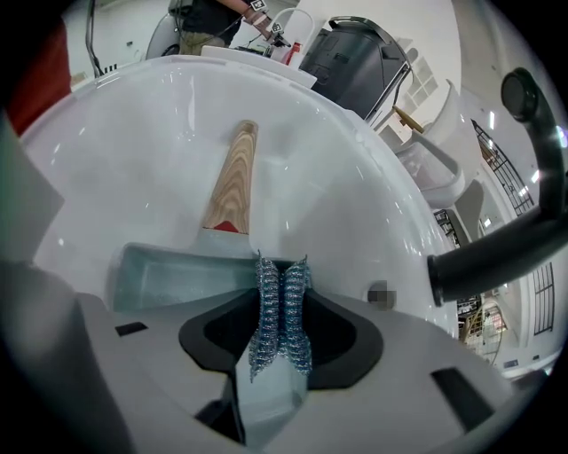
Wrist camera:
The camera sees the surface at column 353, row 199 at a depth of 10.8cm.
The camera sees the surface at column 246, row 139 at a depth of 14.4cm.
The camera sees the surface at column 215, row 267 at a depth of 11.4cm.
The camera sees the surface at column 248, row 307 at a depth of 7.5cm.
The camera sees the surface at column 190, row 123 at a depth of 12.9cm.
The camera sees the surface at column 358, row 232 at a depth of 9.8cm.
